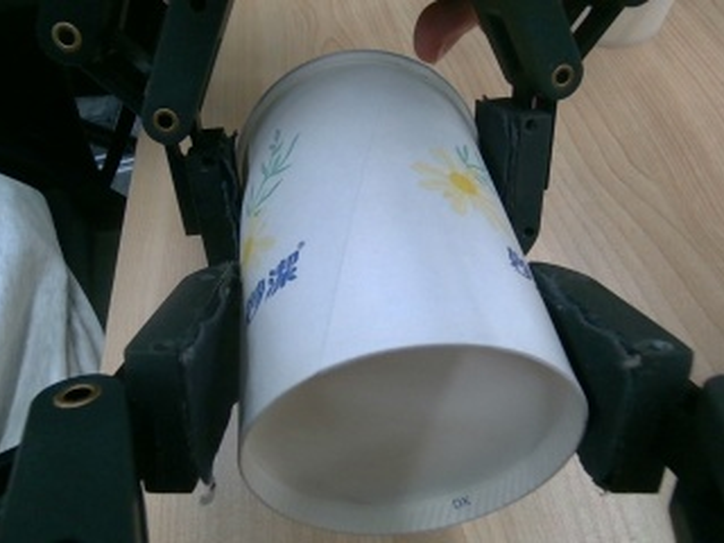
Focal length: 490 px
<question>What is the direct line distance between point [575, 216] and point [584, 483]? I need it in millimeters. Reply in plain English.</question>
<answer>The real-world distance between point [575, 216] and point [584, 483] is approximately 112 mm.</answer>
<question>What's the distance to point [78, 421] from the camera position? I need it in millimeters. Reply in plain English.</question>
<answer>Point [78, 421] sits 59 mm from the camera.</answer>
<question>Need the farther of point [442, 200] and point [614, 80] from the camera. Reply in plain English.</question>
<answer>Out of point [442, 200] and point [614, 80], the one further from the camera is point [614, 80].</answer>
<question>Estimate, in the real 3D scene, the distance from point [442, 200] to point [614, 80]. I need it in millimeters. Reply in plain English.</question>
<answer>As the crow flies, point [442, 200] to point [614, 80] is 237 mm.</answer>
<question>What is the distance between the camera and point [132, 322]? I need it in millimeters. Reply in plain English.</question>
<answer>Point [132, 322] lies at roughly 222 mm from the camera.</answer>
